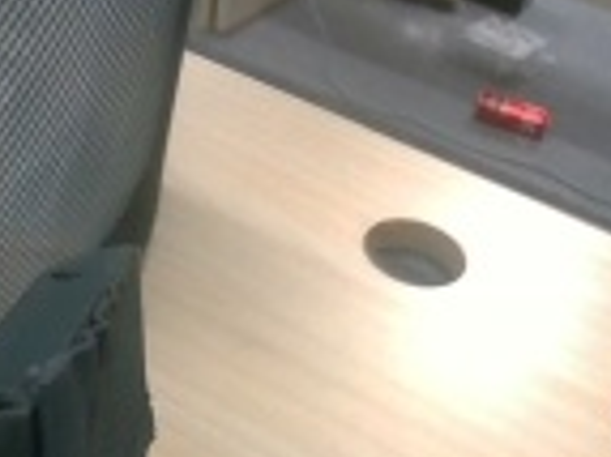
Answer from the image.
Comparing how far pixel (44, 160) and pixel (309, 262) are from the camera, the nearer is pixel (44, 160).
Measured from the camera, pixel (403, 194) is 474 mm away.
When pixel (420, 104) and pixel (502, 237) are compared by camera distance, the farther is pixel (420, 104).
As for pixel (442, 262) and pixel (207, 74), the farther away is pixel (207, 74).
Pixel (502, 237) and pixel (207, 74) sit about 190 mm from each other.
